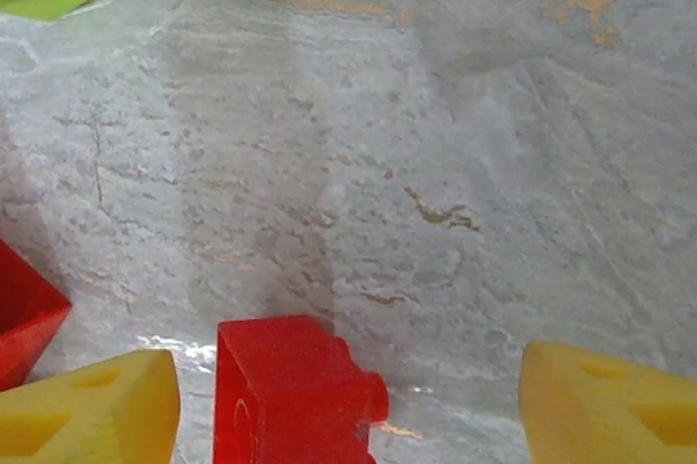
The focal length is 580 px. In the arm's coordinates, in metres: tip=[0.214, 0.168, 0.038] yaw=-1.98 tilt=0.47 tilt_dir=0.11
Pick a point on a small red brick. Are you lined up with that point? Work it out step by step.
Small red brick: pixel (298, 413)
Spot straight below the gripper: (355, 363)
Offset right in the picture ≈ -0.008 m
Offset up in the picture ≈ -0.006 m
Picture right, in the arm's axes = (cos(yaw), sin(yaw)) = (cos(-1.98), sin(-1.98)) = (-0.398, -0.917)
Picture up, in the arm's axes = (-sin(yaw), cos(yaw)) = (0.917, -0.398)
Move = offset right * picture right + offset up * picture up = -0.008 * (-0.398, -0.917) + (-0.006) * (0.917, -0.398) = (-0.002, 0.010) m
New position = tip + move = (0.214, 0.168) + (-0.002, 0.010) = (0.212, 0.178) m
Length of the move = sqrt((-0.002)^2 + 0.010^2) = 0.010 m
Lined up (within 0.02 m)? 0.010 < 0.02, so yes
